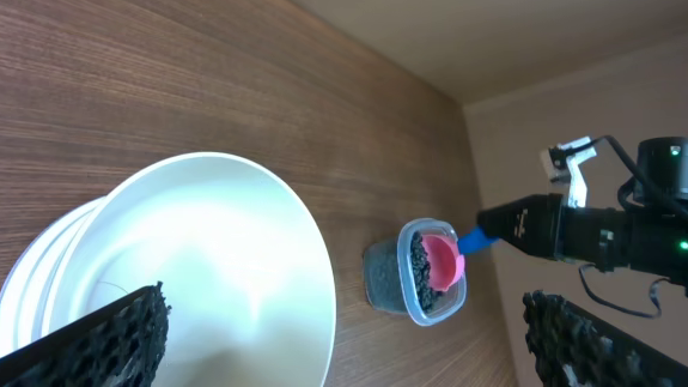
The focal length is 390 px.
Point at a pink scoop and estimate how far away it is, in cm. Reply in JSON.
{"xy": [446, 261], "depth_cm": 50.6}
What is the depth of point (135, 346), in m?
0.082
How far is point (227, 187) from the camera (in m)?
0.242
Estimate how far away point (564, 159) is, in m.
0.409
